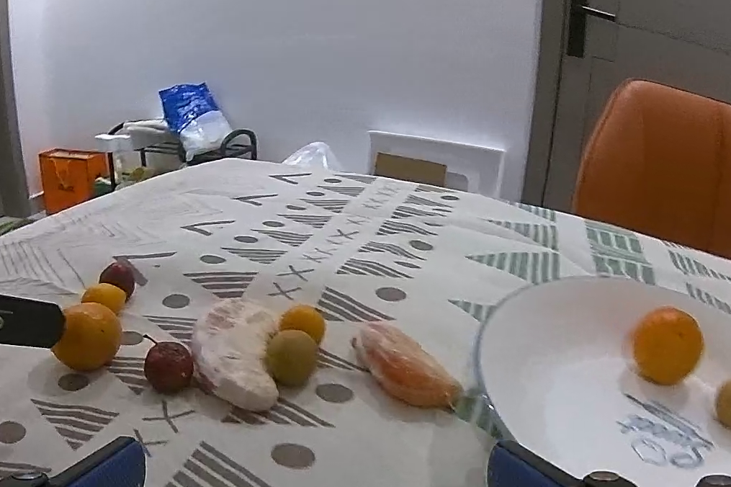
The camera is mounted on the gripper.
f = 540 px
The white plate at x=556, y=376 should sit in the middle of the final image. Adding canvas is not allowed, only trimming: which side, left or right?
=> Left.
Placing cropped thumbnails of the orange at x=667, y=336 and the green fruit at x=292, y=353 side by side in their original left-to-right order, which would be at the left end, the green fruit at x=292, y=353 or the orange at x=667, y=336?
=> The green fruit.
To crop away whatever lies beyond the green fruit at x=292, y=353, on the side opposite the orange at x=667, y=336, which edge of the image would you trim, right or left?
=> Left.
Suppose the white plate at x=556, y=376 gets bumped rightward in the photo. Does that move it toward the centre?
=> No.
